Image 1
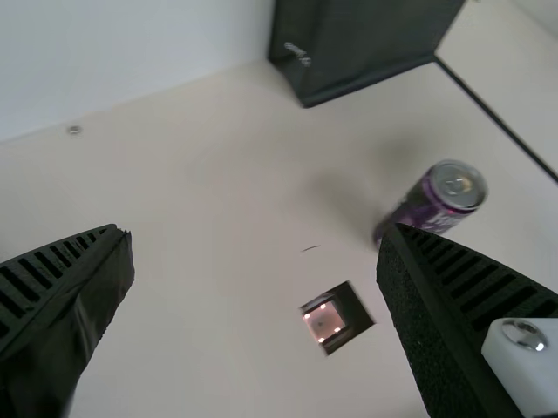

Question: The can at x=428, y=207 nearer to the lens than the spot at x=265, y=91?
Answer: yes

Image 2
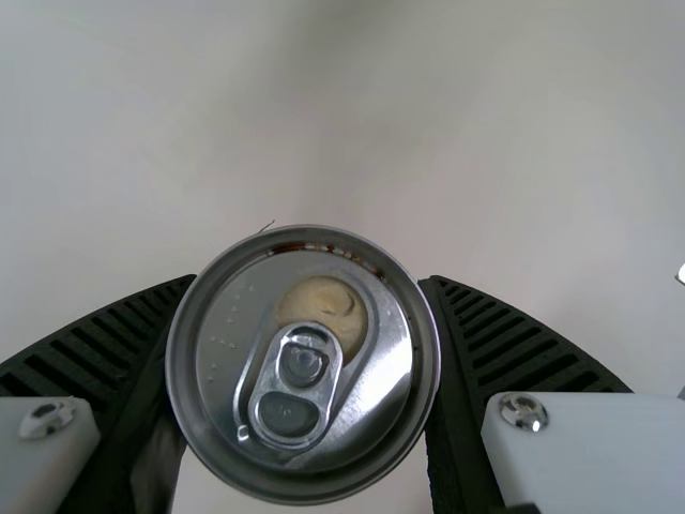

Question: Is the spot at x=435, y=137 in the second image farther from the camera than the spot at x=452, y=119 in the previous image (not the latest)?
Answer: no

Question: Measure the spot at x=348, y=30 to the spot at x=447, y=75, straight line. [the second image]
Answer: 8.7 cm

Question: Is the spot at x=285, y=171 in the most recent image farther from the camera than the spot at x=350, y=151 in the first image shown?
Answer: no

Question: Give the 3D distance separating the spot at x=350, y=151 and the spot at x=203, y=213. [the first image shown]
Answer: 23.4 cm

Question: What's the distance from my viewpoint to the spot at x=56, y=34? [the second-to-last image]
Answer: 37.4 cm

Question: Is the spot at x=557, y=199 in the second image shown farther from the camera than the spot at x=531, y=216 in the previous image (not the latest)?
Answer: no

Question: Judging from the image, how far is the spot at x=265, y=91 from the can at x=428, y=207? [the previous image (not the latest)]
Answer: 32.6 cm

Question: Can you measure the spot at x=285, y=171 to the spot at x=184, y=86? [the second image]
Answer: 11.2 cm

